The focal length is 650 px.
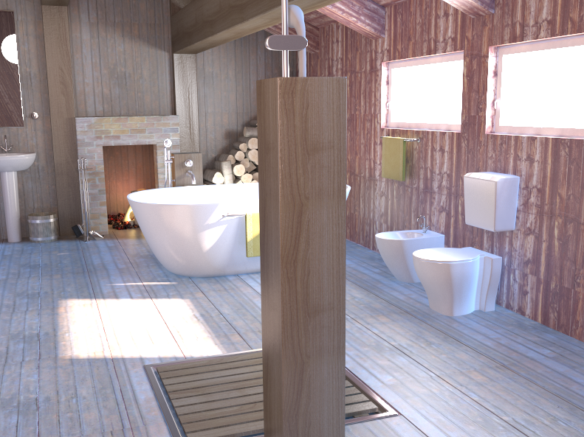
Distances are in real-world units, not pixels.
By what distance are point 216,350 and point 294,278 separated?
1.54 meters

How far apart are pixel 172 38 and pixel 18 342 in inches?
173

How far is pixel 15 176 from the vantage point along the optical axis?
6823 mm

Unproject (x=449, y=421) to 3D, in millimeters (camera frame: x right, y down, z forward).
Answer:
(691, 897, 2890)

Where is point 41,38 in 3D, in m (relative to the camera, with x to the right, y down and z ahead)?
(-2.67, -1.92, 6.92)

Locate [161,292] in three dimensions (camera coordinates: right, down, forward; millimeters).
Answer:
(-998, 563, 4951)

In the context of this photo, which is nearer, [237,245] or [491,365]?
[491,365]

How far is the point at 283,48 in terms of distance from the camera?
251 cm

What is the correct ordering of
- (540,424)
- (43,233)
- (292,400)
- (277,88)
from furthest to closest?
(43,233), (540,424), (292,400), (277,88)

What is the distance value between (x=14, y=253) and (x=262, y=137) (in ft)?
15.6

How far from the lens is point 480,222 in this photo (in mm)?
4427

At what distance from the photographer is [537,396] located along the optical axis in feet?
10.3

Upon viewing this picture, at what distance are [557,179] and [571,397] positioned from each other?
54.8 inches

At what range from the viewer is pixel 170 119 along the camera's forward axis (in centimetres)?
732

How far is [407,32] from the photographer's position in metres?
5.48

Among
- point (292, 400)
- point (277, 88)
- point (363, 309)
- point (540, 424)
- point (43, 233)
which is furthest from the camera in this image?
point (43, 233)

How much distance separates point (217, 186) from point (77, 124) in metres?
1.90

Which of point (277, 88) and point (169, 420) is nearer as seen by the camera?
point (277, 88)

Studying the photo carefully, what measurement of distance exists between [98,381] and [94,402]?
0.83ft

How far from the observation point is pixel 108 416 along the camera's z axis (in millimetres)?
2941

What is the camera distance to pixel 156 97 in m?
7.44

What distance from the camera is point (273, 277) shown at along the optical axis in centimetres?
244

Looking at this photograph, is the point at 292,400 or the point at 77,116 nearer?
the point at 292,400
